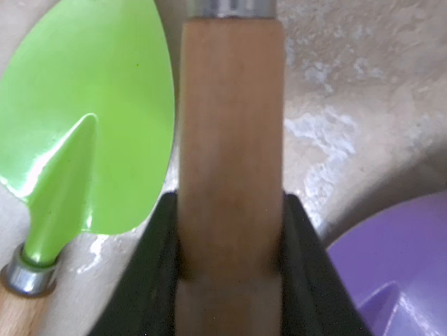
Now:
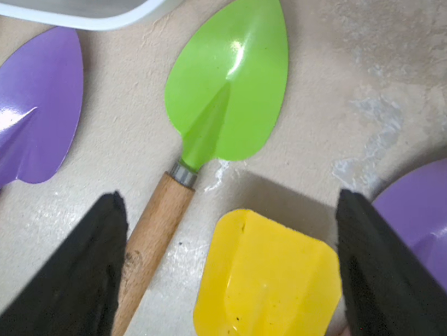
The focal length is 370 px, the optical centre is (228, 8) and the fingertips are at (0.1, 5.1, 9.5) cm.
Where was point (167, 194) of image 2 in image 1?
[0, 315]
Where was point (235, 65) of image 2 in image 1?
[93, 94]
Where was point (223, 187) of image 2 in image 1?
[104, 264]
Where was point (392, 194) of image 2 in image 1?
[345, 246]
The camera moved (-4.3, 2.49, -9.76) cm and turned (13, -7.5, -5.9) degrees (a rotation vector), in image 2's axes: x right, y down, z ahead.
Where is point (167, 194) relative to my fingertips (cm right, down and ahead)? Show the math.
Same point in image 1: (0, 315)
Lens distortion: small
Without the rotation = (0, 315) rotated by (-13, 7.5, 5.9) degrees = (-21, 424)
Disparity in y = 424 − 194 = 230 px
Pixels from centre = 424 − 8 = 416 px
Depth = (focal length × move down − pixels from centre × move ahead) ÷ disparity = (370 × 2.49 − 416 × (-9.76)) ÷ 230 = (921.3 − (-4060.16)) ÷ 230 = 4981.46 ÷ 230 = 21.7 cm
Right of the camera ≈ -3.6 cm
Down from the camera ≈ 10.2 cm
Offset = (right, down, depth) − fingertips = (-3.6, 10.2, 21.7) − (0.1, 5.1, 9.5) = (-3.7, 5.1, 12.2) cm
Between the fingers? no
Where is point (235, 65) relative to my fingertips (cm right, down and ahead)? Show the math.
Same point in image 1: (93, 94)
Lens distortion: small
Without the rotation = (93, 94) rotated by (-13, 7.5, 5.9) degrees = (125, 170)
Disparity in x = 125 − 235 = -110 px
Pixels from centre = 125 − 228 = -103 px
Depth = (focal length × move right − pixels from centre × move ahead) ÷ disparity = (370 × (-4.3) − (-103) × (-9.76)) ÷ (-110) = (-1591 − 1005.28) ÷ (-110) = -2596.28 ÷ (-110) = 23.6 cm
Right of the camera ≈ 0.5 cm
Down from the camera ≈ 3.4 cm
Offset = (right, down, depth) − fingertips = (0.5, 3.4, 23.6) − (0.1, 5.1, 9.5) = (0.4, -1.7, 14.1) cm
Between the fingers? no
